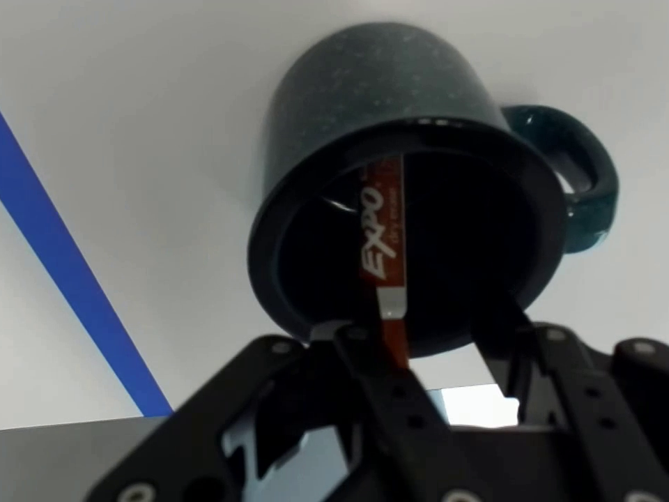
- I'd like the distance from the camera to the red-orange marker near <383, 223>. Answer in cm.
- ~17.8 cm
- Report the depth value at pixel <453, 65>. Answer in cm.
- ~16.9 cm
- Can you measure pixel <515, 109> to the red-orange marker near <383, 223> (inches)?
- ~3.3 in
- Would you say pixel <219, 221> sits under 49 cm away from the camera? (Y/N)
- Y
